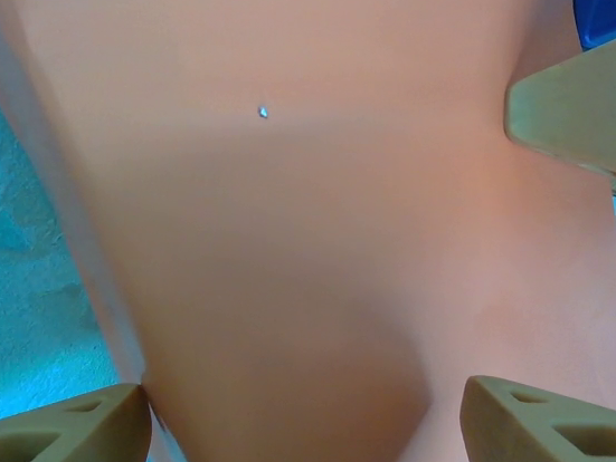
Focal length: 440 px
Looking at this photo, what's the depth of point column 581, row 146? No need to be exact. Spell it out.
One hundred nine millimetres.
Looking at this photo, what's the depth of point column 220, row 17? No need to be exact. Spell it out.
Ninety millimetres.
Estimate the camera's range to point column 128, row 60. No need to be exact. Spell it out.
Eighty-three millimetres.
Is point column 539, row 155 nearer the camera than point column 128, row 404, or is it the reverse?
Point column 128, row 404.
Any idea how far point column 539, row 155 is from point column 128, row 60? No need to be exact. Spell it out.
One hundred thirteen millimetres.
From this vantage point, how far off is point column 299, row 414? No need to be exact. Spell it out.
Ninety-five millimetres.
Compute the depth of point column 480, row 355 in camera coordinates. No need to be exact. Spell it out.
One hundred nineteen millimetres.
